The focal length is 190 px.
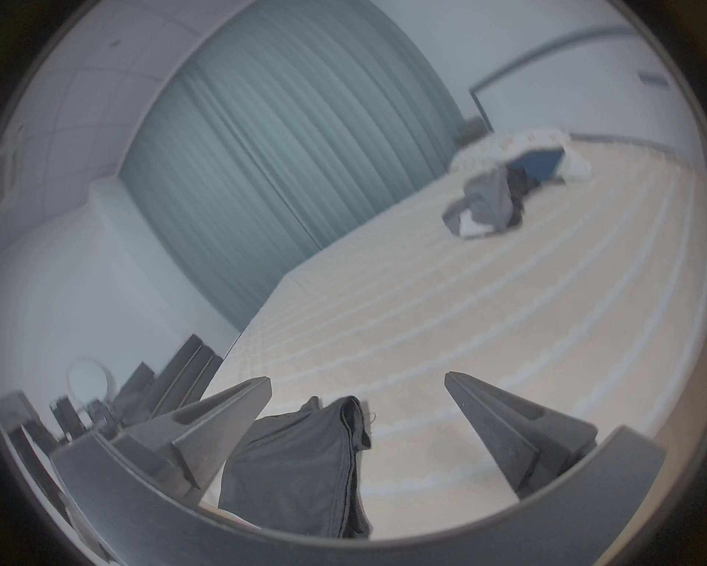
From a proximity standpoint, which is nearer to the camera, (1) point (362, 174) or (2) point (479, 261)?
(2) point (479, 261)

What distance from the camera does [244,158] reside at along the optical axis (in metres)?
1.318

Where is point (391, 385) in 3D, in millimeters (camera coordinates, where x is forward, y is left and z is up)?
(269, -60, -155)

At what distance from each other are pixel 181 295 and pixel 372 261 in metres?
2.334

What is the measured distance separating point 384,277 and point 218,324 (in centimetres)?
238.7

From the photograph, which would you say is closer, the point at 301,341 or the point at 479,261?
the point at 479,261

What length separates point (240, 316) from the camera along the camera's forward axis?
7.045 ft

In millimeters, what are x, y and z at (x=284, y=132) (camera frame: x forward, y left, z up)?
(1238, 552, 1209)

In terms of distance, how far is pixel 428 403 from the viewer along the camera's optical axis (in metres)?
0.216

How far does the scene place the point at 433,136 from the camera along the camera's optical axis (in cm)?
124.7

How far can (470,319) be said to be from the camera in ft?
0.900

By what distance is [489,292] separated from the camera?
0.289 meters

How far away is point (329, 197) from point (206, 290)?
1.823 meters

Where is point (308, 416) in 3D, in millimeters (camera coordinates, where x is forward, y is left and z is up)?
(283, 75, -227)

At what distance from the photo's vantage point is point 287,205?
1534 millimetres

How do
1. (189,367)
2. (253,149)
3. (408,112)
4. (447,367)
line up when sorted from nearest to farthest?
(447,367) < (408,112) < (253,149) < (189,367)

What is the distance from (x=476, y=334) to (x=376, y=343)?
0.590ft

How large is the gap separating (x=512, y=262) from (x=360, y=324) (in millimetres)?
344

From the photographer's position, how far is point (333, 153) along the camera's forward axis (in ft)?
4.382

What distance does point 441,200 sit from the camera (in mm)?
765

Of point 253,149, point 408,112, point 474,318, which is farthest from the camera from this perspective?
point 253,149

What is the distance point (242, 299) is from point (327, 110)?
6.743 ft

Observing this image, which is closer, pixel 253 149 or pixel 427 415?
pixel 427 415
